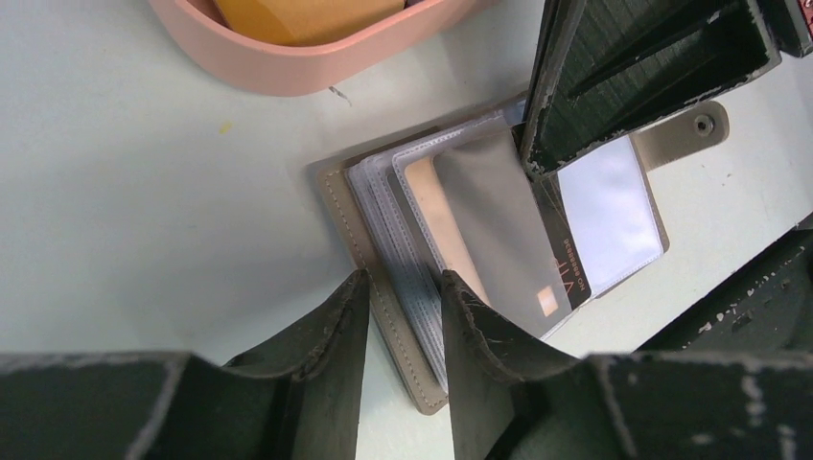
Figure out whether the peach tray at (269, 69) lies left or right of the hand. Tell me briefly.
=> I'd say left.
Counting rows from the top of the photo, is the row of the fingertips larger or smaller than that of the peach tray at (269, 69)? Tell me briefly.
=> The row number is larger for the fingertips.
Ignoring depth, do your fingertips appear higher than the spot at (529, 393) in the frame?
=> Yes.
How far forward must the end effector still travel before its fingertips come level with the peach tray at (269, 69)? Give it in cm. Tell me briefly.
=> Still 3.1 cm.
